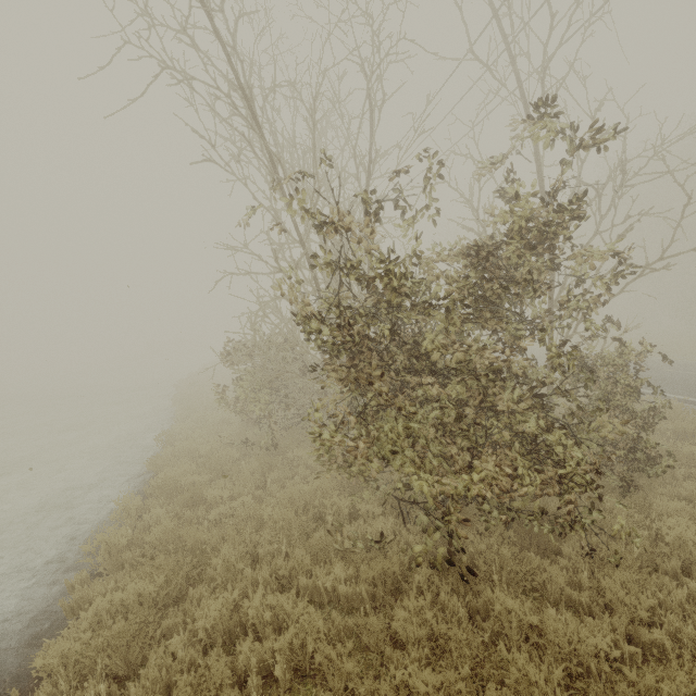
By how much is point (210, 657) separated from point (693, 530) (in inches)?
257

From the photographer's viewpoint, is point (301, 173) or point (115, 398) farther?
point (115, 398)

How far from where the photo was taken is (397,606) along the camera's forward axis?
448 cm

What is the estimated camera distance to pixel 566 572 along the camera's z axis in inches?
188

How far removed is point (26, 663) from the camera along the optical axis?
431 centimetres

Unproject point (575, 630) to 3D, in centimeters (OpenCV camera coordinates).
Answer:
(237, 294, 362)

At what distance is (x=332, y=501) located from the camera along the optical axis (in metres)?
6.52

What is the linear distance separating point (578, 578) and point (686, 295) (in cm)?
3441

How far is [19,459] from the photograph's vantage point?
13.2 meters

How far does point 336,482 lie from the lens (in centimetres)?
754

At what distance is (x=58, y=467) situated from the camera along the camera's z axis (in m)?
12.0

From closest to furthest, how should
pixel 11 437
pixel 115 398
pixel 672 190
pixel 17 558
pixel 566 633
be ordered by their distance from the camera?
pixel 566 633
pixel 17 558
pixel 11 437
pixel 115 398
pixel 672 190

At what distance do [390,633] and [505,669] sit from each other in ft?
4.07

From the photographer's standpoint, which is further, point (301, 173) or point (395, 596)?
point (395, 596)

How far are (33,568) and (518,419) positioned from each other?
8.67 m

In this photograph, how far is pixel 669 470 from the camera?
696 centimetres

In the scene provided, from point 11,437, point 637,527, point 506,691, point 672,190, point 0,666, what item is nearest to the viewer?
point 506,691

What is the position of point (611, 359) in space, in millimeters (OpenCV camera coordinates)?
(4949, 214, 6531)

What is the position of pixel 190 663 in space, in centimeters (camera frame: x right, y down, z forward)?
(-177, 356, 392)

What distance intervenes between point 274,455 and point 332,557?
5.24 m

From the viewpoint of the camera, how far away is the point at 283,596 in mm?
4383

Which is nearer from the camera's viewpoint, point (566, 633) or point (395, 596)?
point (566, 633)
